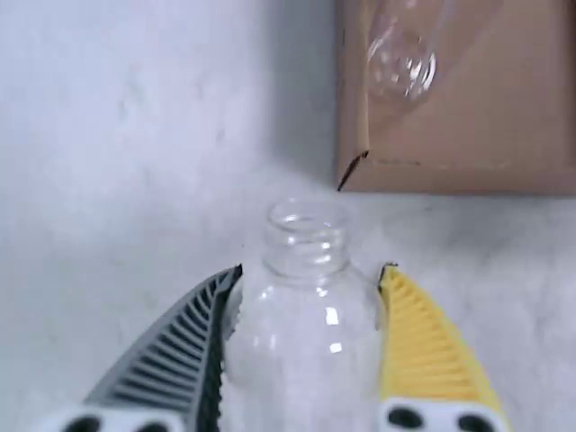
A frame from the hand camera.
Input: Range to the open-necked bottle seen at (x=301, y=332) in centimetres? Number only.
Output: 11.1
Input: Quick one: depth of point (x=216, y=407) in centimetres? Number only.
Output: 8.7
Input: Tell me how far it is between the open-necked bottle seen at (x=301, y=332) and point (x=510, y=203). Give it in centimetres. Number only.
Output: 13.3
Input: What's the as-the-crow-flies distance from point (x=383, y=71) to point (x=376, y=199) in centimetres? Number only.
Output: 6.5
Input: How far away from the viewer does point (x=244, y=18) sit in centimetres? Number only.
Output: 21.0
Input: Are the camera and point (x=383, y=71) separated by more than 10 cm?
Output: yes
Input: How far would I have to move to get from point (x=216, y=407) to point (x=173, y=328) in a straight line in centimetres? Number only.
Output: 2.2
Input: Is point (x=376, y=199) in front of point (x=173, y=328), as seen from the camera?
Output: no
